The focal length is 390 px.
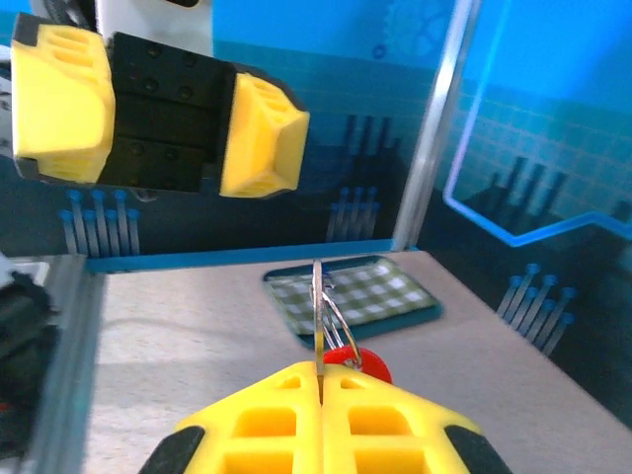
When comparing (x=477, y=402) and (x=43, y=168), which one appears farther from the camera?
(x=477, y=402)

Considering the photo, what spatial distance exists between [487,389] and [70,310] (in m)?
0.66

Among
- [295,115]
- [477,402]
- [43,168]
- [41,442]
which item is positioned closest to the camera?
[43,168]

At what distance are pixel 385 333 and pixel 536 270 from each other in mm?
294

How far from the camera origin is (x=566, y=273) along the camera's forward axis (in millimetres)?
634

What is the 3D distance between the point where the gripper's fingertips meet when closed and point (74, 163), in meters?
0.10

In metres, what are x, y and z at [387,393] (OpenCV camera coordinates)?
(0.014, 0.030, 0.075)

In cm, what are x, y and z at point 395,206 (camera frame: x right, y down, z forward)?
(19.6, -8.6, 97.3)

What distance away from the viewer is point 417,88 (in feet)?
2.73

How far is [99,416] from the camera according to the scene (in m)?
0.46

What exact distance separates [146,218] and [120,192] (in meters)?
0.07

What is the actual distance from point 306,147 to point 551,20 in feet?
1.57

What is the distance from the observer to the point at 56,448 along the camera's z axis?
0.42m

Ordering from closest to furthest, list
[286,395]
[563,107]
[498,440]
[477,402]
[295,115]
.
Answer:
[286,395], [295,115], [498,440], [477,402], [563,107]

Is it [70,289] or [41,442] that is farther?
[70,289]

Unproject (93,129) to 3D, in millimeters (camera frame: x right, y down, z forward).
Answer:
(-63, -31, 107)

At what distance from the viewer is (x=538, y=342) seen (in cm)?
68.4

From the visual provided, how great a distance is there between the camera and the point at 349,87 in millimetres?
774

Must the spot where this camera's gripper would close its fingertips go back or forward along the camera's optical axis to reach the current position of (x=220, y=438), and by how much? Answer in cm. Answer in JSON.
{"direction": "back", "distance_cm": 3.2}

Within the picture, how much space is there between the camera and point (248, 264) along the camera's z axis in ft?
2.60

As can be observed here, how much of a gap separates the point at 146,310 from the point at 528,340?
0.67 m

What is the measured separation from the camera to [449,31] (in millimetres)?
790

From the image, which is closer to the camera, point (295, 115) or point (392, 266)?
point (295, 115)

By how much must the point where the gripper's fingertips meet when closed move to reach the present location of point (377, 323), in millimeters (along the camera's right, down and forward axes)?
(104, 110, 584)

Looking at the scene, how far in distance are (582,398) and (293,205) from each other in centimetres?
62.5

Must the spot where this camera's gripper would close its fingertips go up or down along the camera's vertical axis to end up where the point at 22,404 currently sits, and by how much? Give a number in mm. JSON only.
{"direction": "down", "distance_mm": 152}

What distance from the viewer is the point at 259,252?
2.846 ft
